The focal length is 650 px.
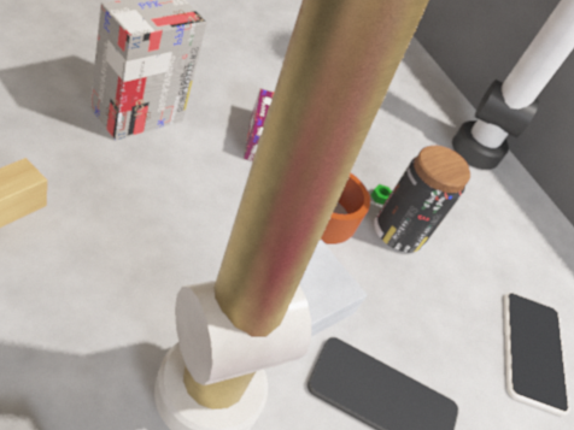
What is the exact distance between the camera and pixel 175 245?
742 mm

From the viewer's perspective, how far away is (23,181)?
67.9 centimetres

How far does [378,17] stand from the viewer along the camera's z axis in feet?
1.042

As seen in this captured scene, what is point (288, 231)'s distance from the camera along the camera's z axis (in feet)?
1.376

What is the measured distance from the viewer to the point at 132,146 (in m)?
0.823

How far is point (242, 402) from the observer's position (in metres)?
0.602

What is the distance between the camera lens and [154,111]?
0.828 m

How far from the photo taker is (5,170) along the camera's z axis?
681 mm

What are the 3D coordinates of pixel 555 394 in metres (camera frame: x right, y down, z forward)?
(0.307, 0.206, 0.758)

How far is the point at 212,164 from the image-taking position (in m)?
0.846
